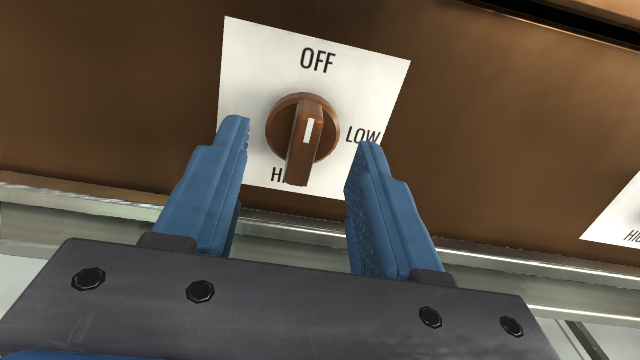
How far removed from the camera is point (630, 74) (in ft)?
0.564

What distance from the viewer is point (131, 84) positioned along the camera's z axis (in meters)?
0.164

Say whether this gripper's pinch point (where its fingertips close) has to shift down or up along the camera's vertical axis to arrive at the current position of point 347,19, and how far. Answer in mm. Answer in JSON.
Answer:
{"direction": "up", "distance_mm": 61}

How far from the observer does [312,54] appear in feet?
0.522

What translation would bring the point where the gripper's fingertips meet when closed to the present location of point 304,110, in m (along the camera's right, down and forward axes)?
(0.002, -0.019, -0.006)

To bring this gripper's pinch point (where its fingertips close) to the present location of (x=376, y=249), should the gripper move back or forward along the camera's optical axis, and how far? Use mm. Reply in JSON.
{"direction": "back", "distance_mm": 55}

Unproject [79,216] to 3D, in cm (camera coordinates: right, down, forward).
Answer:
(-13.5, 2.1, 19.0)

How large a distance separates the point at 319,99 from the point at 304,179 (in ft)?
0.129

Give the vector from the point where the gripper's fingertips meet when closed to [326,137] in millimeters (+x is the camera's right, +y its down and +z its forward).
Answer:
(12, -11, 18)

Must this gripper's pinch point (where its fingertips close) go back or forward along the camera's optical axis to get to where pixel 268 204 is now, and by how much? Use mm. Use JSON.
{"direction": "forward", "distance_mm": 56}

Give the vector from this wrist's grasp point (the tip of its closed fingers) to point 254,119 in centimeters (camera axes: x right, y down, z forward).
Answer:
(-2.5, -2.1, 2.3)

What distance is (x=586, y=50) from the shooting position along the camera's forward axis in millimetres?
164

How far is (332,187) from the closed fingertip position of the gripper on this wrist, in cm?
5.5

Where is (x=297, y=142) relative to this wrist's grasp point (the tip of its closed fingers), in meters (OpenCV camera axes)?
(-0.001, -0.006, -0.003)

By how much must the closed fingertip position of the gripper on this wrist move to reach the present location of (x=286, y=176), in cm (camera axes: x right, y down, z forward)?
(-0.7, 0.9, 0.8)

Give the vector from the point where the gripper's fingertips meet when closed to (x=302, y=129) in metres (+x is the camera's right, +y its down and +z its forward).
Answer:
(0.001, -0.011, -0.007)

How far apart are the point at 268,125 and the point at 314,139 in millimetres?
30

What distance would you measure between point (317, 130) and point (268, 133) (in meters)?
0.033

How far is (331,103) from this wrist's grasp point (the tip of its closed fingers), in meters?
0.038

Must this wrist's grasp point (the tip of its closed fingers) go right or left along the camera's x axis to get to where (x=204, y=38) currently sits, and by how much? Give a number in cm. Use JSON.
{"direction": "left", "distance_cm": 4.4}
